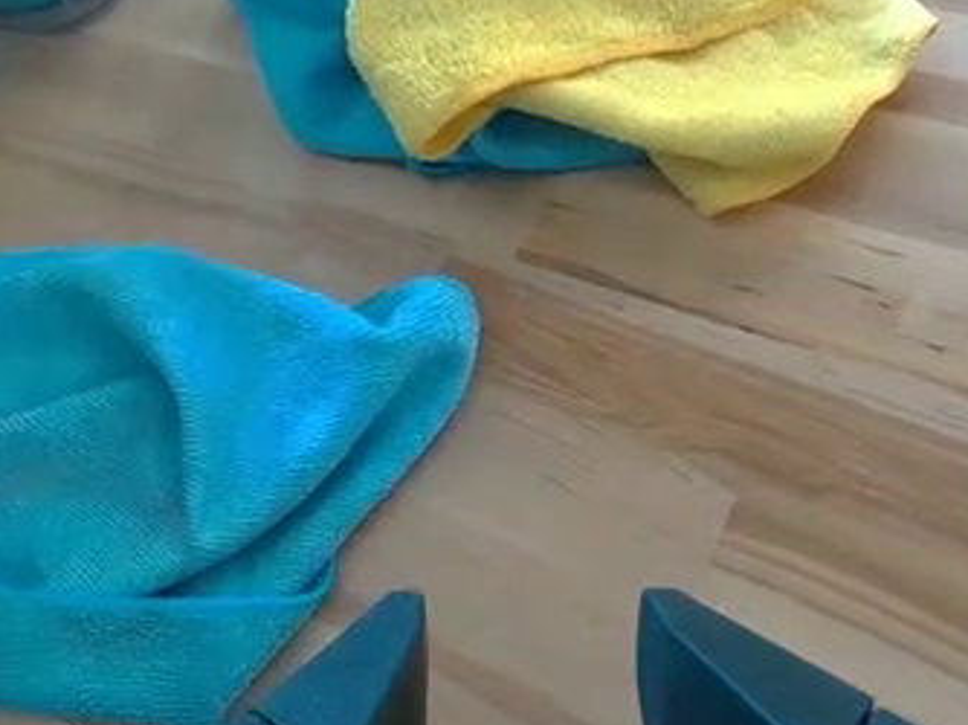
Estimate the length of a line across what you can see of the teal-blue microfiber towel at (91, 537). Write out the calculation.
Physical span ≈ 15.0 cm
Endpoints: (72, 718), (123, 248)
Apparent span = √((123 - 72)² + (718 - 248)²) = 473 px
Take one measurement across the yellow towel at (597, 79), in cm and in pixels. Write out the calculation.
Physical span ≈ 16.2 cm
Endpoints: (366, 79), (899, 79)
Apparent span = 899 - 366 = 533 px
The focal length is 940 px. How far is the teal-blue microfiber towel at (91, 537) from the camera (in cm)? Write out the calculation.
Distance = focal length · physical span / apparent span = 940 · 15.0 / 473 = 29.8 cm
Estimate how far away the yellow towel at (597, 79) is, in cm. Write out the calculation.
Distance = focal length · physical span / apparent span = 940 · 16.2 / 533 = 28.6 cm
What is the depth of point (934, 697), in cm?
23.0
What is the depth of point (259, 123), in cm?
36.5
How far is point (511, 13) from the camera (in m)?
0.288
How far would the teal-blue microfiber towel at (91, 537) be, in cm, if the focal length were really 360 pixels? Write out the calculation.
Distance = focal length · physical span / apparent span = 360 · 15.0 / 473 = 11.4 cm
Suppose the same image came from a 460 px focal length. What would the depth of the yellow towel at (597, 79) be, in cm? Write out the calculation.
Distance = focal length · physical span / apparent span = 460 · 16.2 / 533 = 14.0 cm
